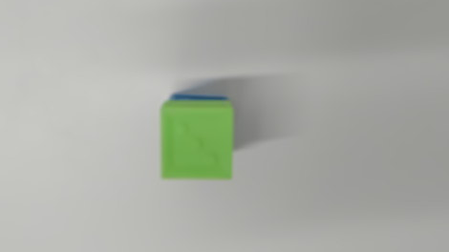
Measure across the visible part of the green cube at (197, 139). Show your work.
Physical size ≈ 5.2 cm
Endpoints: (161, 139), (232, 139)
Size in the image = 232 - 161 = 71 px
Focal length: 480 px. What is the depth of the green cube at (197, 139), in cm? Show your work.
Depth = focal length × physical size / size in the image = 480 × 5.2 / 71 = 35.2 cm
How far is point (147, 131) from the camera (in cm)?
46.2
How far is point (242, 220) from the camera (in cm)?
48.7
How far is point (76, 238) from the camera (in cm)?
49.4
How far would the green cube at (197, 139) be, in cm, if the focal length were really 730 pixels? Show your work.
Depth = focal length × physical size / size in the image = 730 × 5.2 / 71 = 53.5 cm
